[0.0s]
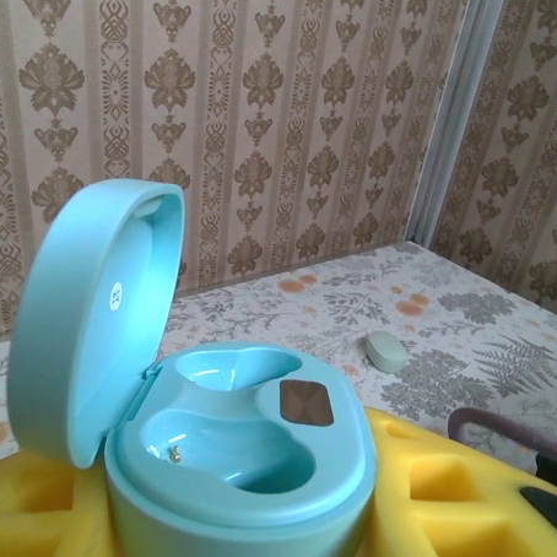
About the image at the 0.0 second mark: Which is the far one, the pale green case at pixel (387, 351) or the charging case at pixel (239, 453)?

Probably the pale green case.

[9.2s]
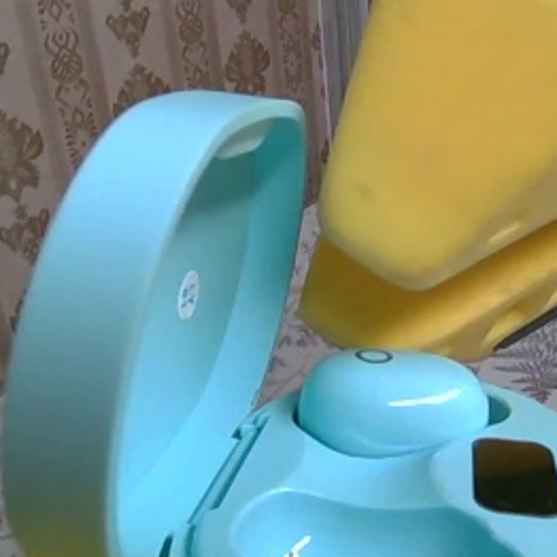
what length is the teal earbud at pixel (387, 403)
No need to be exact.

2 centimetres end to end.

